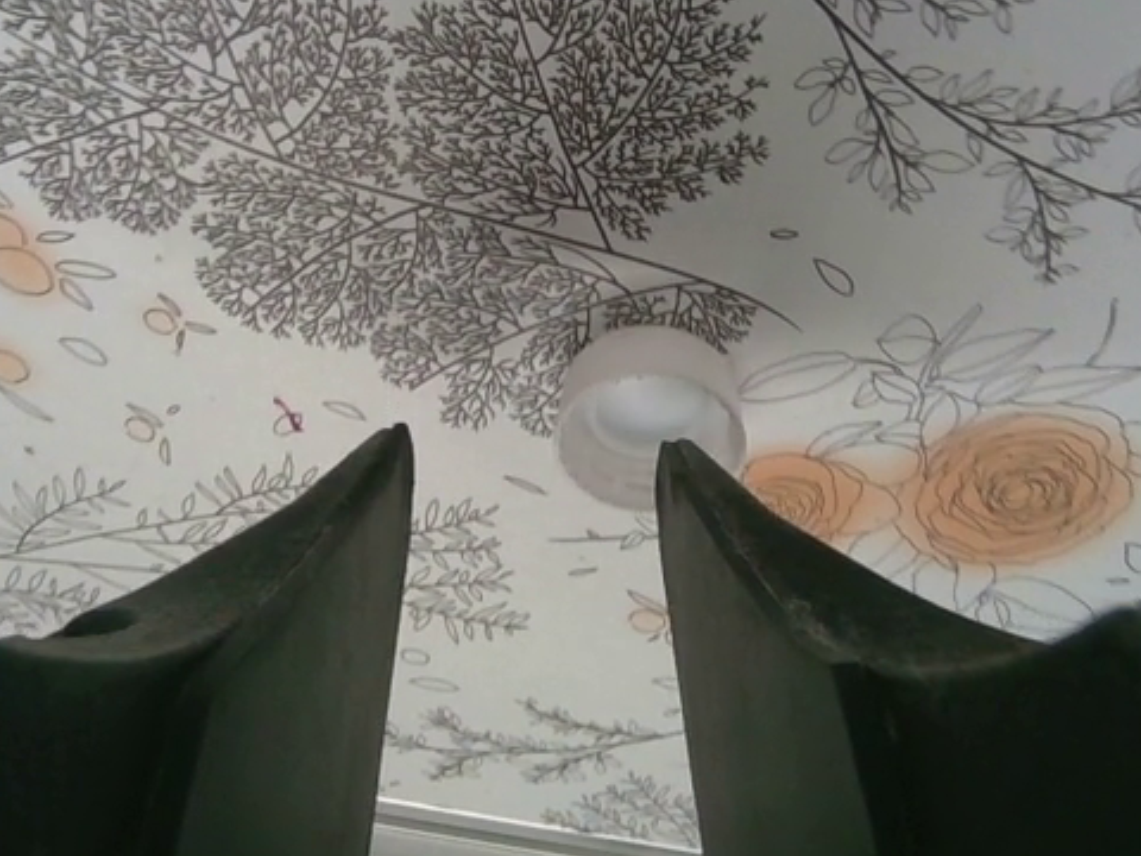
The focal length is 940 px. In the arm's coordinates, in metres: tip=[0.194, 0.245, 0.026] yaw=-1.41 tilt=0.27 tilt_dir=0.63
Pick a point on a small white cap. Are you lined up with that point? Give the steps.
Small white cap: pixel (643, 388)
Spot straight below the gripper: (546, 385)
Error right in the picture: about 0.016 m
Error up in the picture: about 0.005 m
Picture right, in the arm's axes = (cos(yaw), sin(yaw)) = (cos(-1.41), sin(-1.41)) = (0.160, -0.987)
Picture up, in the arm's axes = (-sin(yaw), cos(yaw)) = (0.987, 0.160)
Move = error right * picture right + error up * picture up = 0.016 * (0.160, -0.987) + 0.005 * (0.987, 0.160) = (0.007, -0.015) m
Target = tip + move = (0.194, 0.245) + (0.007, -0.015) = (0.201, 0.230) m
Length of the move = sqrt(0.007^2 + (-0.015)^2) = 0.017 m
Lined up (within 0.02 m)? 0.017 < 0.02, so yes
